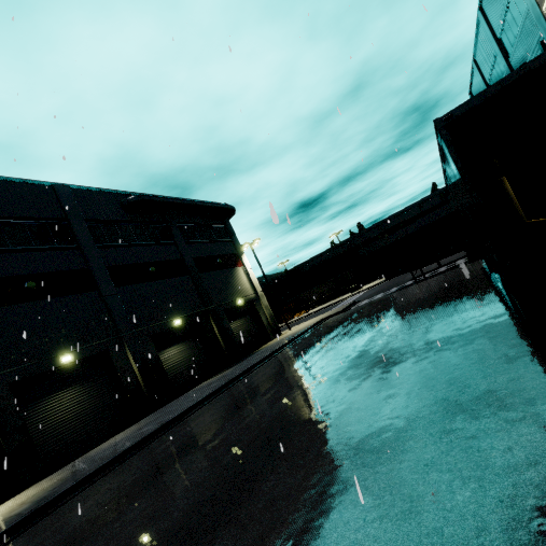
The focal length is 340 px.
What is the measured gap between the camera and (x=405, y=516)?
3294 millimetres

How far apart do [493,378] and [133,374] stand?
63.0 ft

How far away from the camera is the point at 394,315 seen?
1615 centimetres

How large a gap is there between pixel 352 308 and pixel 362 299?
5.18m

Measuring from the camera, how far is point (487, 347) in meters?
6.79

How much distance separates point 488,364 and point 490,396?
4.35ft

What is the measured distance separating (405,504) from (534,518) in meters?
1.20

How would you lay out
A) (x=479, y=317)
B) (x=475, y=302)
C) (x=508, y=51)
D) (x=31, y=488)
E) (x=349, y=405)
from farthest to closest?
(x=508, y=51), (x=31, y=488), (x=475, y=302), (x=479, y=317), (x=349, y=405)

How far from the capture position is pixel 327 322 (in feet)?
91.7

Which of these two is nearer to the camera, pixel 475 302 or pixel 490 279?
pixel 475 302

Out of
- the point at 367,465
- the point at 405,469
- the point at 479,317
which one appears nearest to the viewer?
the point at 405,469

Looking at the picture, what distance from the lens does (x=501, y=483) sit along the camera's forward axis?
316 centimetres

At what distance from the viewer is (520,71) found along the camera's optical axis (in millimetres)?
4771

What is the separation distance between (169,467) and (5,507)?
8.33 meters

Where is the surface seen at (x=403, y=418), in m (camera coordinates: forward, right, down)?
(5.42, 2.15, 2.40)

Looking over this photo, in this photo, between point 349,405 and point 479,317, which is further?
point 479,317

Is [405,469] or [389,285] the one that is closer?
[405,469]

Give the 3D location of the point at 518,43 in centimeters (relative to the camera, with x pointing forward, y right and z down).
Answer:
(2108, 1449, -1338)

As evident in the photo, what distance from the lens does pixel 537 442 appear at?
11.4 ft

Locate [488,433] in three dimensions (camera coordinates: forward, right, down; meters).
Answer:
(4.01, 2.65, 1.98)

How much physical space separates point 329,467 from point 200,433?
6921mm

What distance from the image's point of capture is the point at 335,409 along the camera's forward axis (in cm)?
725

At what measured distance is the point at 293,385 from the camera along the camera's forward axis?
11.4 metres
